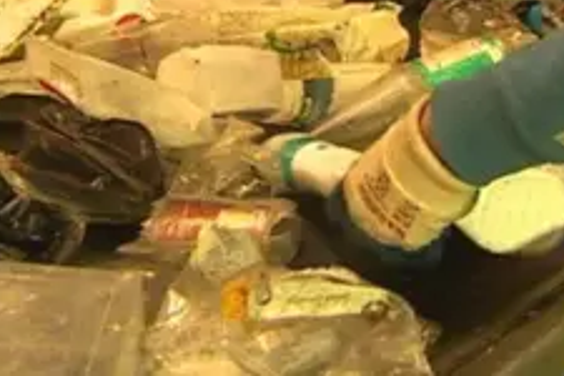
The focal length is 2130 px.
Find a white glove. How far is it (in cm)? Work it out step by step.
Position in the image: (404, 189)
Opposite edges: (397, 121), (414, 249)
Size in the image = √((414 - 397)² + (249 - 121)²) = 129 px
Real size ≈ 11.0 cm
Distance from the camera = focal length · real size / size in the image = 2130 · 11.0 / 129 = 181.6 cm
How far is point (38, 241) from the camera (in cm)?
190.3
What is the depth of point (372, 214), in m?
1.854
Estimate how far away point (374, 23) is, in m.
2.402
